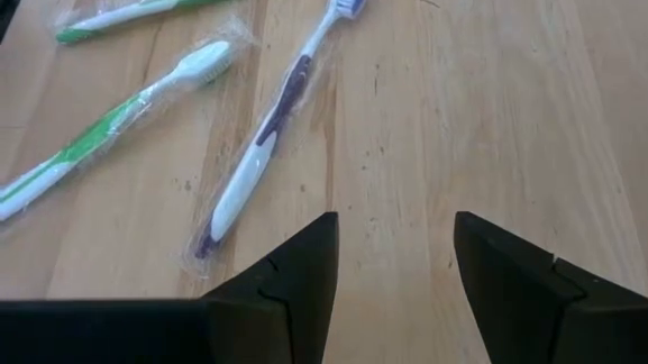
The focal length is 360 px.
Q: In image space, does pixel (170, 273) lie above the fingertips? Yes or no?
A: No.
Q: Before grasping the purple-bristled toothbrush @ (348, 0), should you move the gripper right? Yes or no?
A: No.
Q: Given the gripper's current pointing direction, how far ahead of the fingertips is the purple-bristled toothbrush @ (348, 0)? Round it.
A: Moving straight along its axis, the tool tip reaches the level of the purple-bristled toothbrush @ (348, 0) after 14 cm.
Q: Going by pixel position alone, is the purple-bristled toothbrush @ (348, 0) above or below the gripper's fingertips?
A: The purple-bristled toothbrush @ (348, 0) appears above the gripper's fingertips in the image.
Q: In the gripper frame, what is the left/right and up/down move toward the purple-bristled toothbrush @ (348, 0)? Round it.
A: The in-plane displacement from the gripper axis to the purple-bristled toothbrush @ (348, 0) amounts to 2 cm to the left and 7 cm up.
